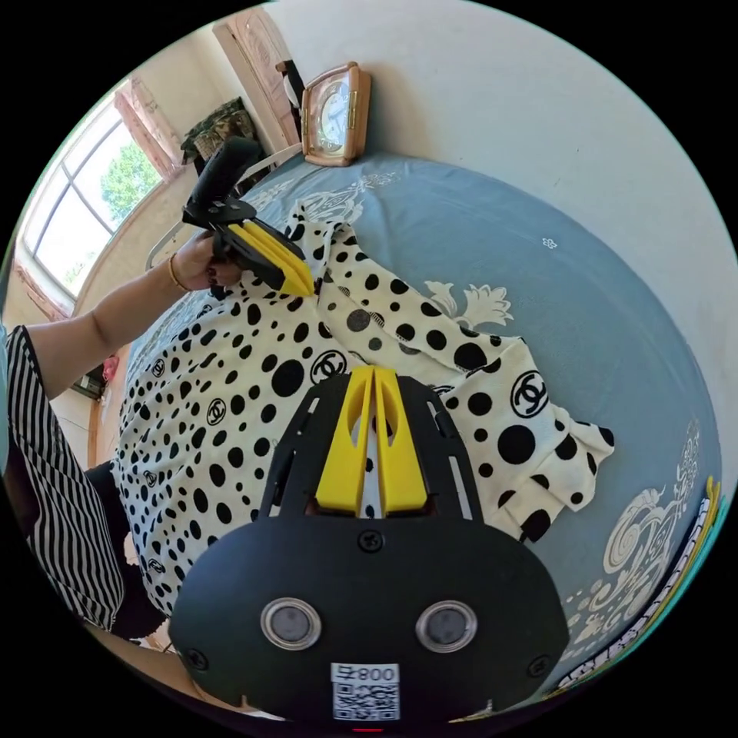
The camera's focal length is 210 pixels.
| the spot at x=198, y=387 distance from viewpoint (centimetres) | 27.6 |
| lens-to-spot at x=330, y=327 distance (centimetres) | 25.8 |
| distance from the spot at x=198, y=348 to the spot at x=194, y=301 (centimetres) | 18.1 |
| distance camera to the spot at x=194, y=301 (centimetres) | 38.6 |
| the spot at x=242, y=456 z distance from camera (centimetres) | 21.0 |
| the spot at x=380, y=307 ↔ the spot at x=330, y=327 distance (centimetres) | 6.6 |
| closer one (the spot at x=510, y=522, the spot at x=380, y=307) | spot at x=510, y=522 |
